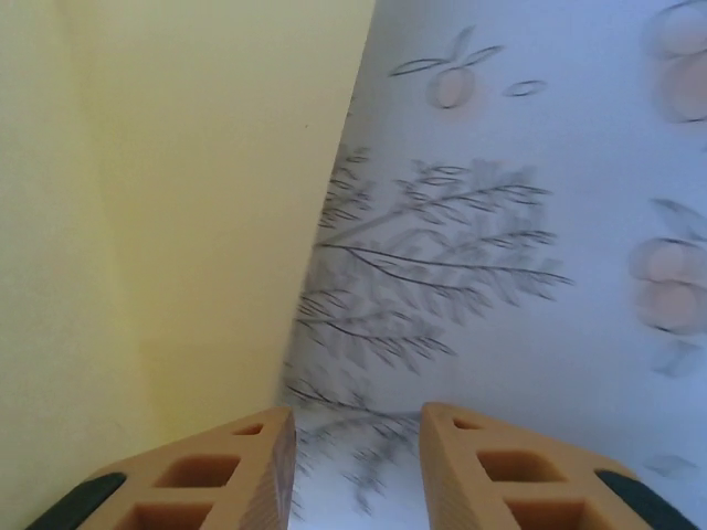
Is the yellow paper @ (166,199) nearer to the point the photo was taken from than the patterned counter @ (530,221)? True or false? false
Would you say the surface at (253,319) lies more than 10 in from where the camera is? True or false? false
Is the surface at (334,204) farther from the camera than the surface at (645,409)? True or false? true
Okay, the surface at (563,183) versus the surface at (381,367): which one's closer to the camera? the surface at (563,183)
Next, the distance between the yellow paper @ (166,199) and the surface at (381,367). about 2.8 in
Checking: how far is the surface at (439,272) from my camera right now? about 3.7 in
